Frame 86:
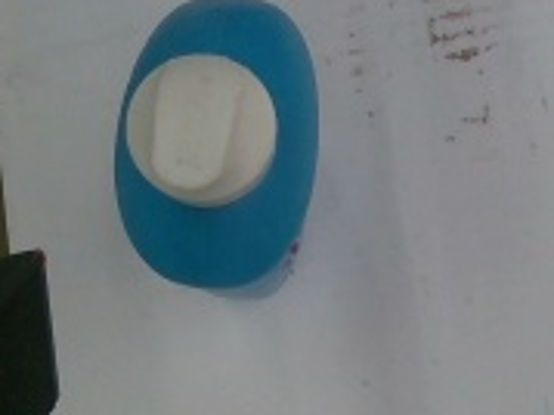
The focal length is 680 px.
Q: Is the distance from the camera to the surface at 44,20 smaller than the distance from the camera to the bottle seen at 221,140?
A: No
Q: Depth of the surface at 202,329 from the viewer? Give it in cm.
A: 32.8 centimetres
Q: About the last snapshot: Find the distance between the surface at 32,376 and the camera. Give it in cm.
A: 8.7 centimetres
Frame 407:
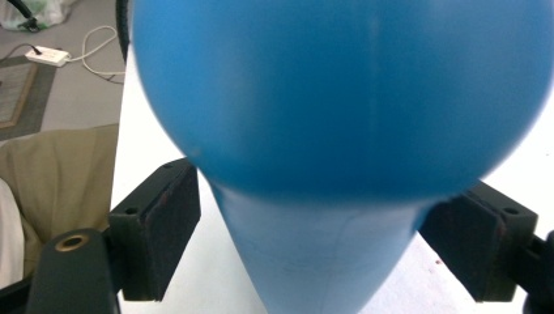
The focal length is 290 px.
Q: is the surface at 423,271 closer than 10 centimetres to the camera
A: No
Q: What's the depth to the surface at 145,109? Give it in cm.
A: 25.4 centimetres
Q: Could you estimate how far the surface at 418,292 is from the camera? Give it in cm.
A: 15.6 centimetres
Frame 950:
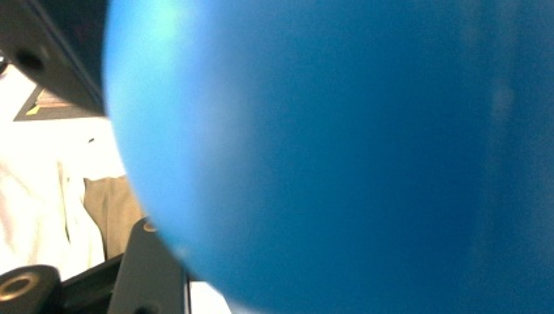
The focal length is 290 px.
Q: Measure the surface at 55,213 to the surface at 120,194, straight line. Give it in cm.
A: 7.6 centimetres
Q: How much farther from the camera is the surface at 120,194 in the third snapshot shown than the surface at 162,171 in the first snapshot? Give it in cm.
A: 24.6 centimetres
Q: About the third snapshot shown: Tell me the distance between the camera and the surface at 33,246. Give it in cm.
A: 27.3 centimetres
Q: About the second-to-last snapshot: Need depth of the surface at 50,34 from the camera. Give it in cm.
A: 151.2 centimetres
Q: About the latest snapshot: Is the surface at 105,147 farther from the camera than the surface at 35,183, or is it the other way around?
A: The surface at 105,147
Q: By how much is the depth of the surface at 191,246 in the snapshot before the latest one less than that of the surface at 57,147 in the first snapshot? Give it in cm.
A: 16.2 centimetres
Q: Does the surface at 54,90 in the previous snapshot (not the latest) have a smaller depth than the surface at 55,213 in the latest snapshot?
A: No
